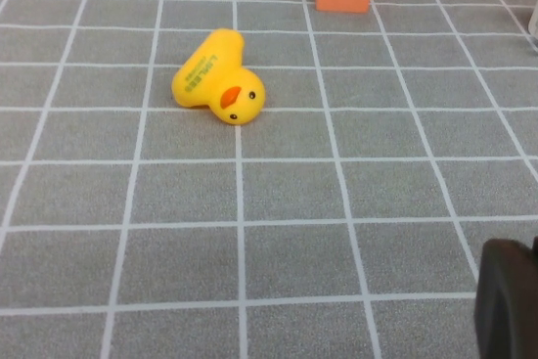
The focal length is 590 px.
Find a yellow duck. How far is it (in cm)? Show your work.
Position in the image: (213, 80)
Edge pixels: (193, 54), (258, 112)
Size in the image = √((258 − 193)² + (112 − 54)²) = 87 px
Real size ≈ 4.3 cm
Depth = focal length × real size / size in the image = 590 × 4.3 / 87 = 29.2 cm
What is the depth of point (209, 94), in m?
0.295
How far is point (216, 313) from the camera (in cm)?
23.0
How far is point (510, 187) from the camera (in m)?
0.295
